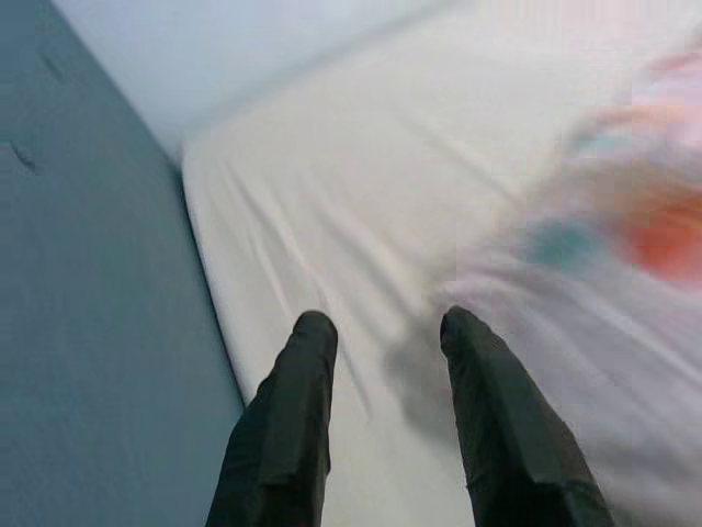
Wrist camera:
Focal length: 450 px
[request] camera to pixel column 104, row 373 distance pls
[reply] 0.270 meters.
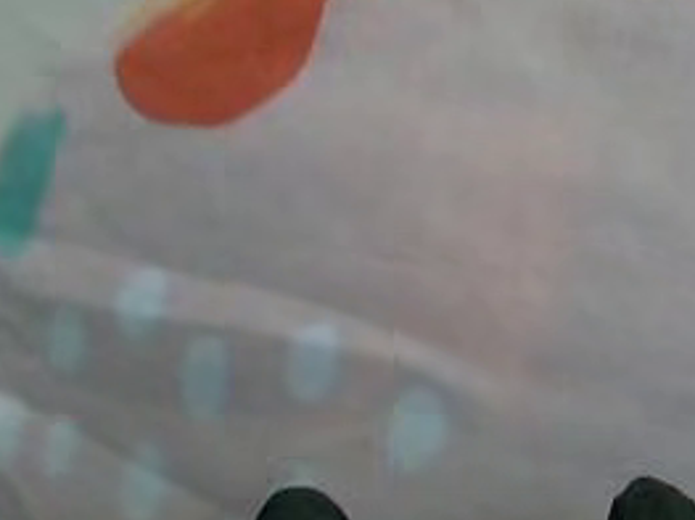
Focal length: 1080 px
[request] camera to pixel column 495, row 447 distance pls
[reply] 0.148 meters.
